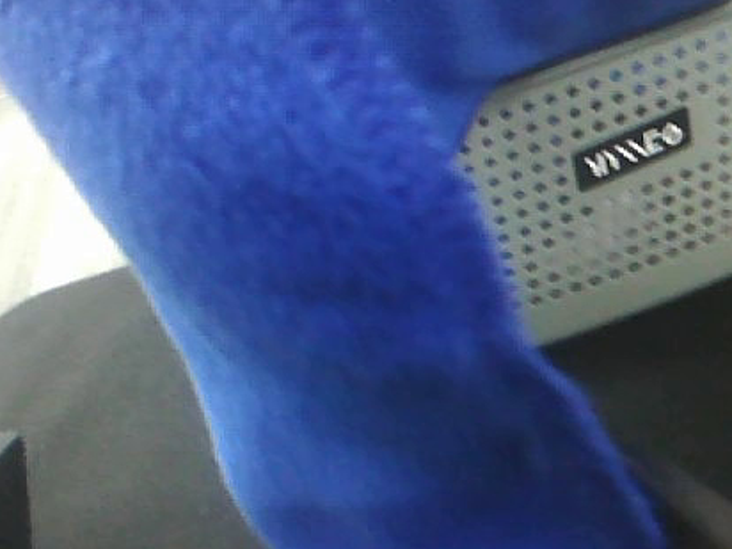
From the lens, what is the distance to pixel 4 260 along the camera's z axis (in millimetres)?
1871

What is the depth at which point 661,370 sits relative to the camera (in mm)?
417

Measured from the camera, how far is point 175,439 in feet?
1.294

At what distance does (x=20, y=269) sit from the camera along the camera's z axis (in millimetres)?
1828

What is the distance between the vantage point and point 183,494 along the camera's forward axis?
369mm

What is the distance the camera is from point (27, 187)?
212.6 centimetres

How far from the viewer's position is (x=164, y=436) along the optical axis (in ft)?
1.304

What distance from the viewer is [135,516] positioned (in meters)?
0.366
